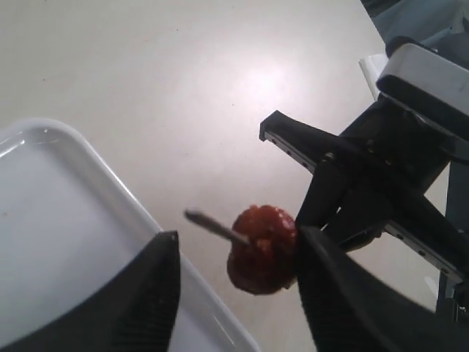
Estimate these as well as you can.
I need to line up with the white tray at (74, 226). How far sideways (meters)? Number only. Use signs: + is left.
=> 0.103
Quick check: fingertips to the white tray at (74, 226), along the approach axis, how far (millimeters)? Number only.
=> 100
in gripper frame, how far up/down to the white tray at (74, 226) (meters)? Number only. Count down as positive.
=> 0.049
